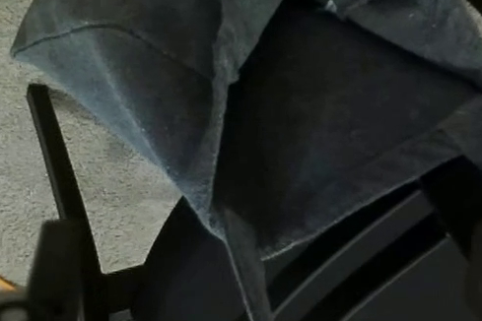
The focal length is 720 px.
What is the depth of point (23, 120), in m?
1.040
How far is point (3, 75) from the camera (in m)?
0.988
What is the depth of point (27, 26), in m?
0.616
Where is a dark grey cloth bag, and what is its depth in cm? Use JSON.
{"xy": [246, 24], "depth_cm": 41.1}
